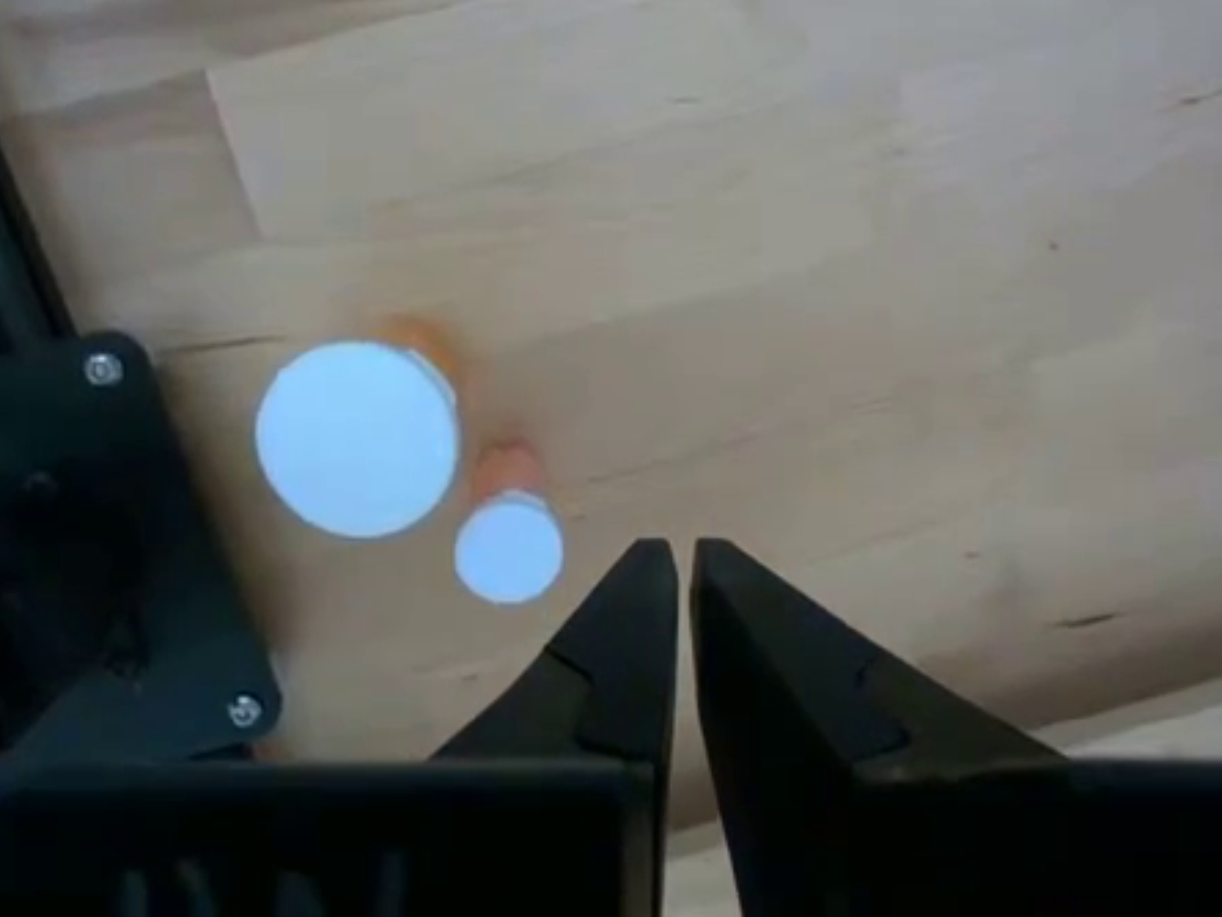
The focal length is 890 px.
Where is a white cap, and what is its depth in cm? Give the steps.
Location: (355, 421)
Opposite edges: (256, 439), (459, 439)
Span in the image = 459 - 256 = 203 px
Actual span ≈ 4.6 cm
Distance from the camera = focal length · actual span / span in the image = 890 · 4.6 / 203 = 20.2 cm
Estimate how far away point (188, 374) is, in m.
0.261
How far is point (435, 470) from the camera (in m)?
0.202
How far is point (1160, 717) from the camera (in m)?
0.271
